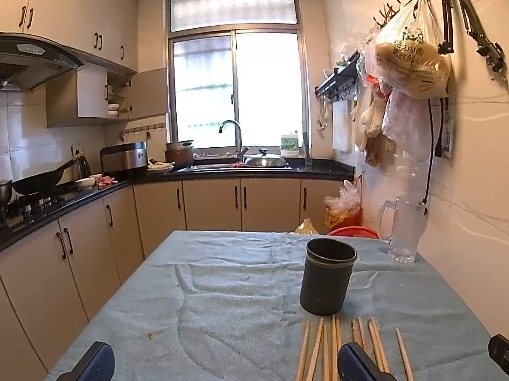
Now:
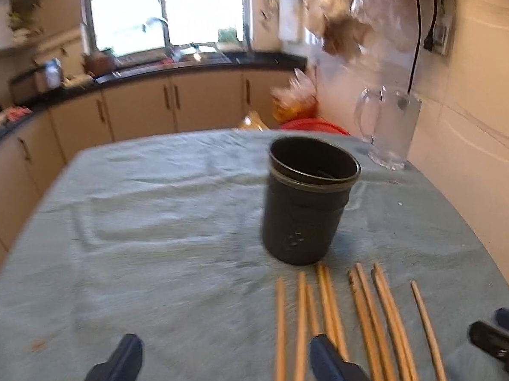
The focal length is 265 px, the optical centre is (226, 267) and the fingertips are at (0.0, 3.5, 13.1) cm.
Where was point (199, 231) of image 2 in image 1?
[262, 293]
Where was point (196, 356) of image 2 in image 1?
[254, 350]
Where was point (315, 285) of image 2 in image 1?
[329, 326]
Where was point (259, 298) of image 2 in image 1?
[294, 328]
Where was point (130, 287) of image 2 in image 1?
[217, 315]
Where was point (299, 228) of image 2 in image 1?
[321, 291]
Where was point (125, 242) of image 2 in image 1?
[214, 293]
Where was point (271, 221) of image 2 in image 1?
[304, 287]
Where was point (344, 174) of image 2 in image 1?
[347, 257]
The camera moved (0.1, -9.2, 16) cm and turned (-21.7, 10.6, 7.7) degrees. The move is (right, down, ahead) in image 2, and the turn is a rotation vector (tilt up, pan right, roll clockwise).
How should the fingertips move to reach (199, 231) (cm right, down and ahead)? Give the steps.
Match in image 1: (262, 293)
Lens distortion: small
Without the rotation = (262, 293) rotated by (21.7, -10.6, -7.7) degrees = (209, 189)
Shift in y = 189 - 231 = -42 px
Pixels from centre = 189 - 267 = -78 px
Depth = (focal length · move down - pixels from centre · move ahead) / shift = (265 · (-9.2) - (-78) · 16) / (-42) = (-2438 - (-1248)) / (-42) = -1190 / (-42) = 28.3 cm
Right of the camera = (x - centre x) · depth / focal length = (199 - 226) · 28.3 / 265 = -2.9 cm
Down from the camera = (y - centre y) · depth / focal length = (231 - 267) · 28.3 / 265 = -3.8 cm
Offset = (right, down, depth) - fingertips = (-2.9, -3.8, 28.3) - (0.0, 3.5, 13.1) = (-2.9, -7.3, 15.2) cm
Would closing now pinch that exact spot? no
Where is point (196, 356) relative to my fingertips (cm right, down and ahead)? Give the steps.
Match in image 1: (254, 350)
Lens distortion: small
Without the rotation = (254, 350) rotated by (21.7, -10.6, -7.7) degrees = (208, 246)
Shift in y = 246 - 356 = -110 px
Pixels from centre = 246 - 267 = -21 px
Depth = (focal length · move down - pixels from centre · move ahead) / shift = (265 · (-9.2) - (-21) · 16) / (-110) = (-2438 - (-336)) / (-110) = -2102 / (-110) = 19.1 cm
Right of the camera ≈ -2.3 cm
Down from the camera ≈ 6.7 cm
Offset = (right, down, depth) - fingertips = (-2.3, 6.7, 19.1) - (0.0, 3.5, 13.1) = (-2.3, 3.2, 6.0) cm
Would closing now pinch that exact spot? no
